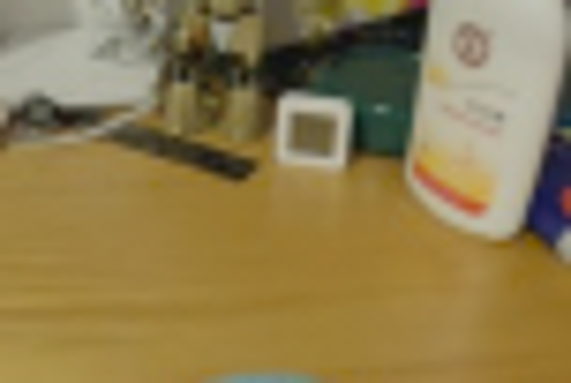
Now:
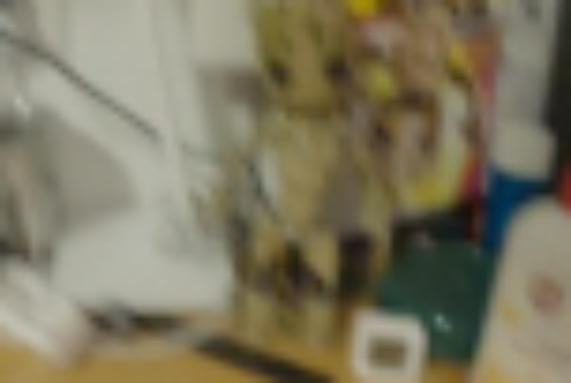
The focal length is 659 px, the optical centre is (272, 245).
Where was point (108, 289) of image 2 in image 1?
[34, 87]
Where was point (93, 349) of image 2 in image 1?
[11, 138]
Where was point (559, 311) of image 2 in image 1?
[487, 61]
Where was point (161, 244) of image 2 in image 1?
[94, 50]
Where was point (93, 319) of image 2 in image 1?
[15, 112]
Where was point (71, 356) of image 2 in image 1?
out of view
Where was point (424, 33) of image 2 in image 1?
out of view
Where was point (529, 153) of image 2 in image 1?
out of view
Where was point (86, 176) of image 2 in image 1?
out of view
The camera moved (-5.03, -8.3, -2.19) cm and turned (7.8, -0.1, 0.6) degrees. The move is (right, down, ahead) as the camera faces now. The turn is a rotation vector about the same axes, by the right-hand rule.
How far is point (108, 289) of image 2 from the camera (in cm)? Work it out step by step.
Same point in image 1: (34, 87)
Lens distortion: too large to triangulate
Estimated depth ≈ 48.0 cm
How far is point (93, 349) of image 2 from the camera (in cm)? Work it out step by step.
Same point in image 1: (11, 138)
Lens distortion: too large to triangulate
Estimated depth ≈ 44.6 cm
